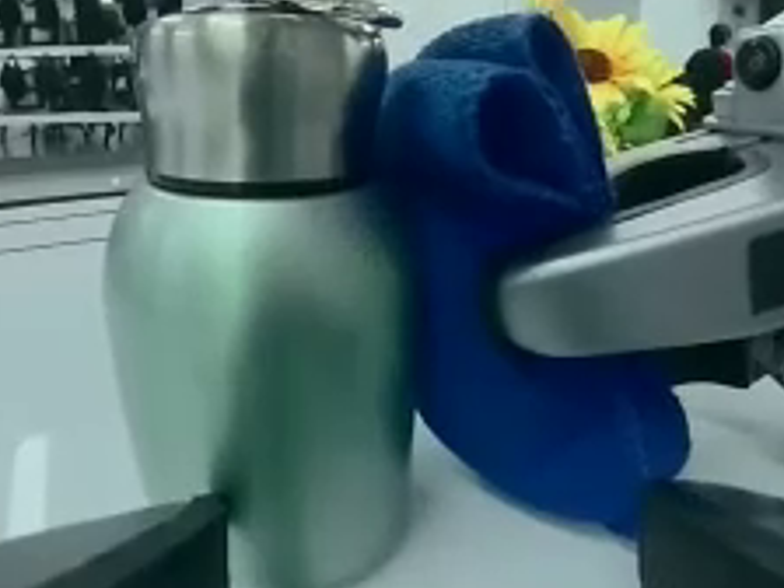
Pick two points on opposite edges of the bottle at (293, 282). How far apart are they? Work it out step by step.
True span ≈ 6.7 cm
Endpoints: (105, 290), (403, 278)
Apparent span = √((403 − 105)² + (290 − 278)²) = 298 px
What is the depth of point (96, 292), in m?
0.266
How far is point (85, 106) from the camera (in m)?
2.834
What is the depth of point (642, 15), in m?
4.245
